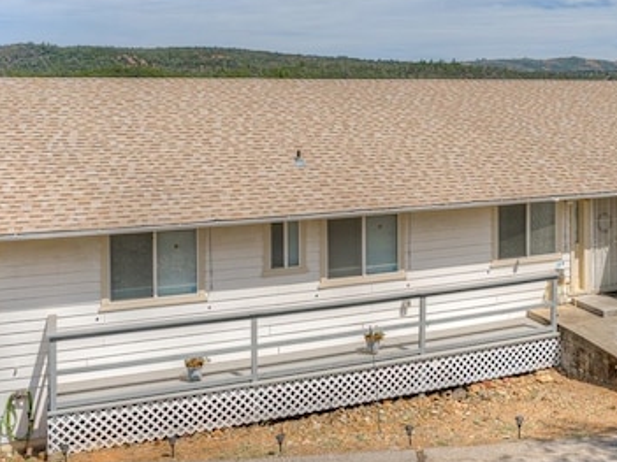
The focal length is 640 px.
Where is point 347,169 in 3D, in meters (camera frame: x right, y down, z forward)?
(0.72, -1.12, 11.58)

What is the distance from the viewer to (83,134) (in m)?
11.3

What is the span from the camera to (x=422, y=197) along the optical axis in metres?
11.1

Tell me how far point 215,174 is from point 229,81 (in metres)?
4.09

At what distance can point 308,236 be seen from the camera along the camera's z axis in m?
11.0

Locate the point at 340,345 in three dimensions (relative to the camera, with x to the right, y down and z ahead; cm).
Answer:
(56, 190, 1096)

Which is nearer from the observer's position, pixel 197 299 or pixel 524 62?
pixel 197 299

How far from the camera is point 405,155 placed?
40.2ft

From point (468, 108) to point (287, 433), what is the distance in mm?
8712

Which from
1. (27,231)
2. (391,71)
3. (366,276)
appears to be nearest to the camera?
(27,231)

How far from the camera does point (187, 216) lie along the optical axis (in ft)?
32.5

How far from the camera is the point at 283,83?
14.4m

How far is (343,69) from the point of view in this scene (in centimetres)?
4192

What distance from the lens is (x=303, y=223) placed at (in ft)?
35.8

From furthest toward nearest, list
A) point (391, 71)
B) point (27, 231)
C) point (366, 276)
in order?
point (391, 71), point (366, 276), point (27, 231)

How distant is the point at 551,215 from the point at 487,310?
2.50 metres

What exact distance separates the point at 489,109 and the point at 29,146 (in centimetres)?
983

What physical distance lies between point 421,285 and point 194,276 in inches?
156

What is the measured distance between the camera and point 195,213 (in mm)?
9971

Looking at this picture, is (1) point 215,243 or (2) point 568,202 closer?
(1) point 215,243

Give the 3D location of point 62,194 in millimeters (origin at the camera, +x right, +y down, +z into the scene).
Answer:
(-3582, -568, 9861)

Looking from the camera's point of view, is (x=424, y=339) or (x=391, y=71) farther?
(x=391, y=71)

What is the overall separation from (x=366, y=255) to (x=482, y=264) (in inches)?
93.0
